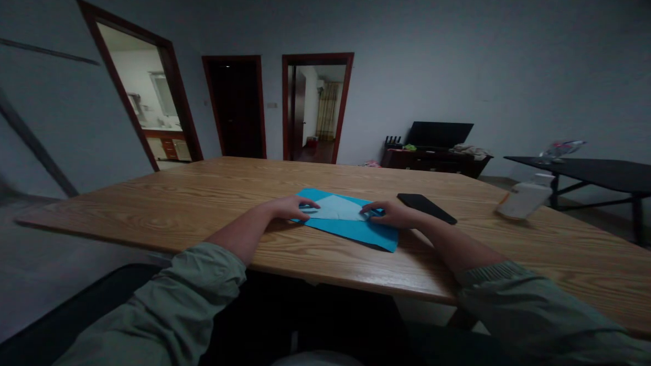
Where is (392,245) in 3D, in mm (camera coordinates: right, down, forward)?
(126, 160, 354)

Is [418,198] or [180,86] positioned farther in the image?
[180,86]

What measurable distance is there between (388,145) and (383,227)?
230.4 centimetres

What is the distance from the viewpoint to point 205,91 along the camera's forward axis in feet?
6.905

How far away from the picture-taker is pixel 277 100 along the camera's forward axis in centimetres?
219.5

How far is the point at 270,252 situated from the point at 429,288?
10.12 inches

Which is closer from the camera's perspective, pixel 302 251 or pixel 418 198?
pixel 302 251

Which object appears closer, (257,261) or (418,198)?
(257,261)

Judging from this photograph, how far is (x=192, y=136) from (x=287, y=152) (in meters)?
1.335

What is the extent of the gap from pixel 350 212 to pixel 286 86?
96.80 inches

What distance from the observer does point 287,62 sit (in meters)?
2.010

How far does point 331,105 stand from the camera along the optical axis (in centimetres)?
551.9

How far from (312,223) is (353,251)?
117mm

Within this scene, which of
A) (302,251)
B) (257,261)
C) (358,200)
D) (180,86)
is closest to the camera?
(257,261)

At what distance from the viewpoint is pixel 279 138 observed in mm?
2516

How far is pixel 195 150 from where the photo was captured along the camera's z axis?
86.90 inches

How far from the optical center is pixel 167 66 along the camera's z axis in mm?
1595

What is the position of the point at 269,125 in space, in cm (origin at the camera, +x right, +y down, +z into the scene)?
(-81.8, -109.4, 238.0)

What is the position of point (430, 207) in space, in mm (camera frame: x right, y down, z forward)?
(283, 88, 515)

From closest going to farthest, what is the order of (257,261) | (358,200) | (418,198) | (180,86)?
(257,261), (358,200), (418,198), (180,86)

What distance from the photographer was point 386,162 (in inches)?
97.10

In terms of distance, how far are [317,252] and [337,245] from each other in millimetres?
47

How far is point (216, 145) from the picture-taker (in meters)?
2.621
